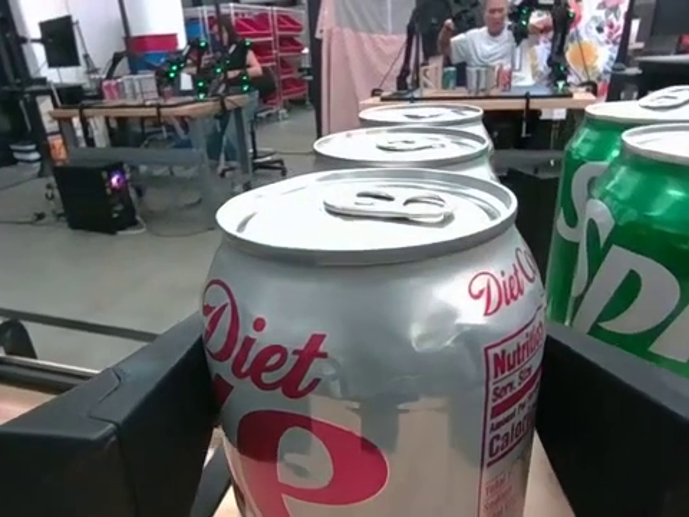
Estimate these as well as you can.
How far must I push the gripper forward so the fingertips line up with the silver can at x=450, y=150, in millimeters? 49 mm
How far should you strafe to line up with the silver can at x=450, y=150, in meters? Right 0.024 m
